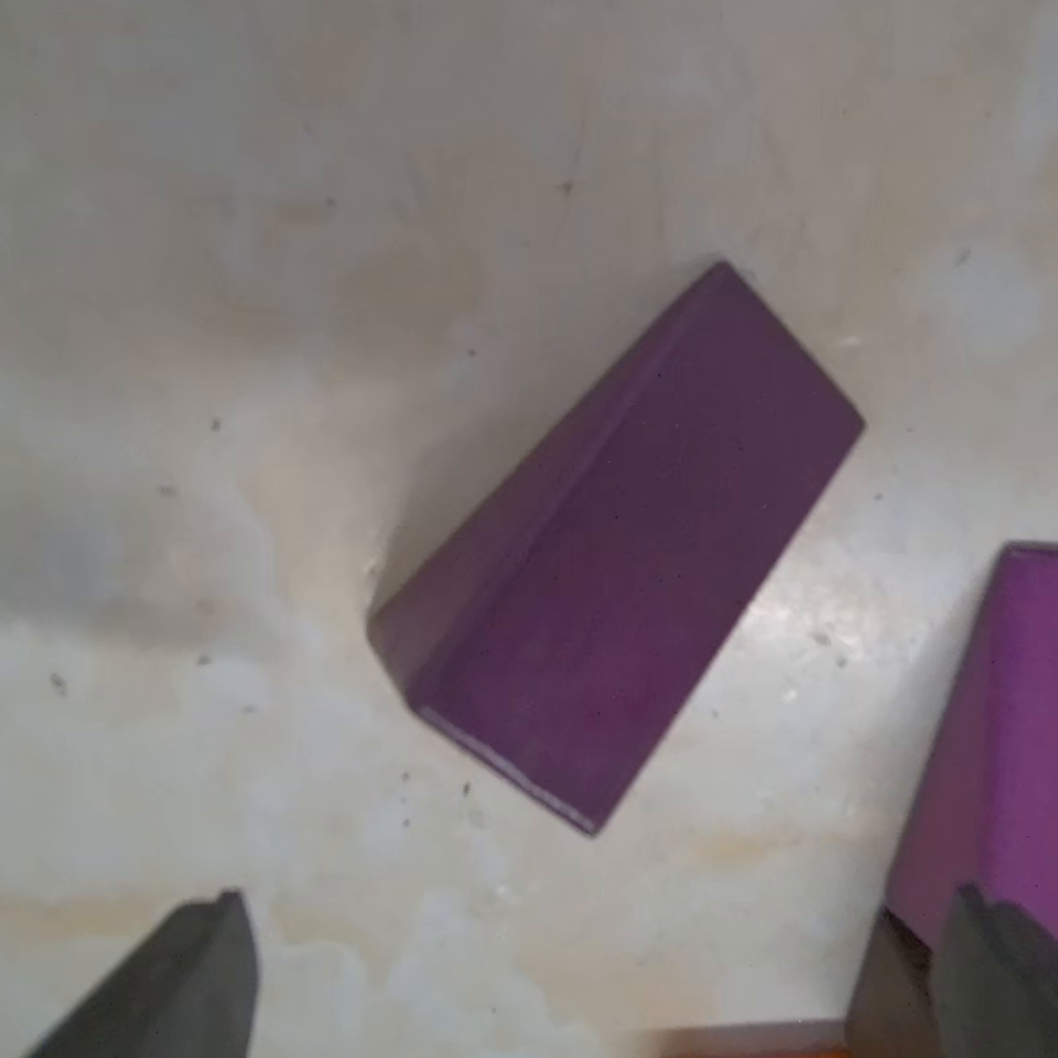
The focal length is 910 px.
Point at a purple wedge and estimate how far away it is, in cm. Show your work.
Location: (624, 554)
Edges: (459, 747), (825, 372)
Span in pixels = √((825 - 459)² + (747 - 372)²) = 524 px
Actual span ≈ 5.7 cm
Depth = focal length · actual span / span in pixels = 910 · 5.7 / 524 = 9.9 cm
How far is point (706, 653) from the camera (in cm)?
10.6
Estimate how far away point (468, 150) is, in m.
0.096
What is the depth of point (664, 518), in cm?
10.3
